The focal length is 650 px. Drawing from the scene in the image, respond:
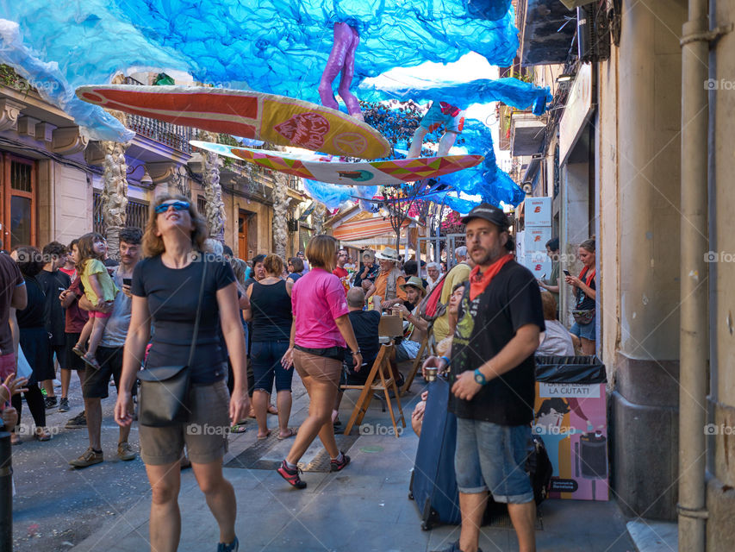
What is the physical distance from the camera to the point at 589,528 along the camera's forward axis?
13.1 feet

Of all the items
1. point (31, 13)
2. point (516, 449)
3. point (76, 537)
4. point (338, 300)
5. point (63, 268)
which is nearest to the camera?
point (516, 449)

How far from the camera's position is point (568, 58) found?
868 cm

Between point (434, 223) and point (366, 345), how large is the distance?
18.5m

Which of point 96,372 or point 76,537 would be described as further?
point 96,372

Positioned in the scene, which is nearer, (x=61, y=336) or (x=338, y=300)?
(x=338, y=300)

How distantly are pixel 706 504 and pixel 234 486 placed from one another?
10.4ft

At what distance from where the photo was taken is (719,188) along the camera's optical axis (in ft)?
10.6

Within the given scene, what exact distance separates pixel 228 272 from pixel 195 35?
4.93m

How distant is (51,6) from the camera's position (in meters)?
6.65

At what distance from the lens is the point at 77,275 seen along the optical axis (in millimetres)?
6370

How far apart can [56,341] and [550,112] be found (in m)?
9.24

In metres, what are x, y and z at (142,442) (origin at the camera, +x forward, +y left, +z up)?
(3.16, 1.10, -0.81)

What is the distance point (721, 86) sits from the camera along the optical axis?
3176 millimetres

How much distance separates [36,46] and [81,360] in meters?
3.41

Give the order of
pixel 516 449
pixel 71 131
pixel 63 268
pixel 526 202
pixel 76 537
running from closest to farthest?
1. pixel 516 449
2. pixel 76 537
3. pixel 63 268
4. pixel 526 202
5. pixel 71 131

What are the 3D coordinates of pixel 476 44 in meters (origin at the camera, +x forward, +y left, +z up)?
(7.26, -1.22, 2.60)

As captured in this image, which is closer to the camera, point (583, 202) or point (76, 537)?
point (76, 537)

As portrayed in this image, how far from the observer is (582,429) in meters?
4.44

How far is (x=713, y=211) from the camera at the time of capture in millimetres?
3301

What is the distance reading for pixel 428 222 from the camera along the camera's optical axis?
2568cm

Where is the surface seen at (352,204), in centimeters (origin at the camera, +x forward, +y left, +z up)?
(2544, 58, 280)

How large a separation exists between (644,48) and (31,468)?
5.65m
